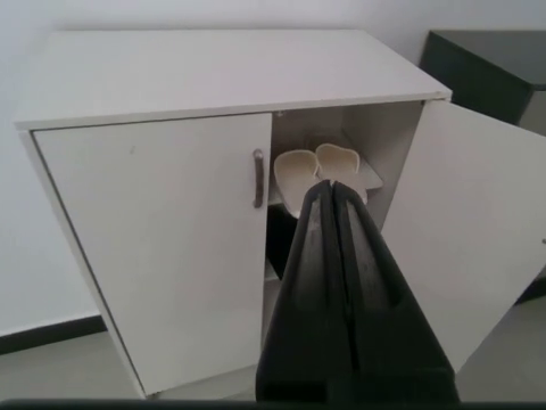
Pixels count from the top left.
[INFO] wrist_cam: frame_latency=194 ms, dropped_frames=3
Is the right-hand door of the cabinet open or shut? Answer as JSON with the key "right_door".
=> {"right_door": "open"}
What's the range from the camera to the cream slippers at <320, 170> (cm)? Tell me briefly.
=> About 53 cm from the camera.
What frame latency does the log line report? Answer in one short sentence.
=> The reported frame latency is 194 ms.
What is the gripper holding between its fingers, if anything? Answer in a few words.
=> Nothing
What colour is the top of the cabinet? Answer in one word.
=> White
